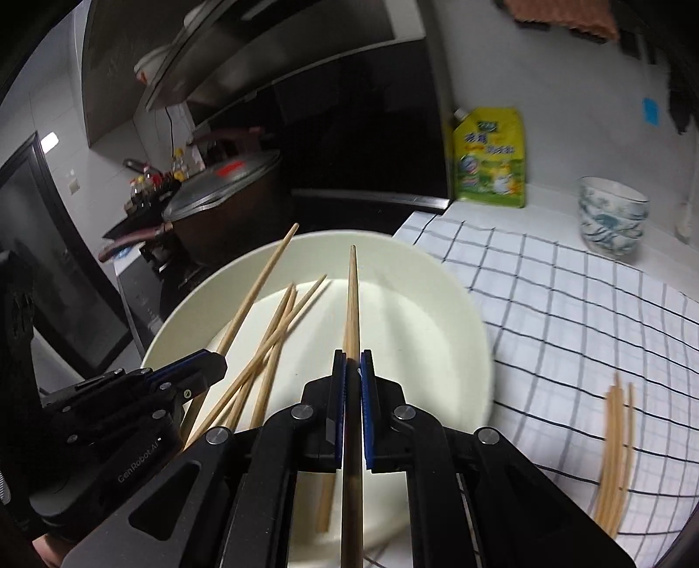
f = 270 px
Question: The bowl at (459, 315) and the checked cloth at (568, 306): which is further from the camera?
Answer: The checked cloth.

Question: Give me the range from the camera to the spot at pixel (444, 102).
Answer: 0.319 m.

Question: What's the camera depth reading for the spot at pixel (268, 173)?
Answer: 0.293 m.

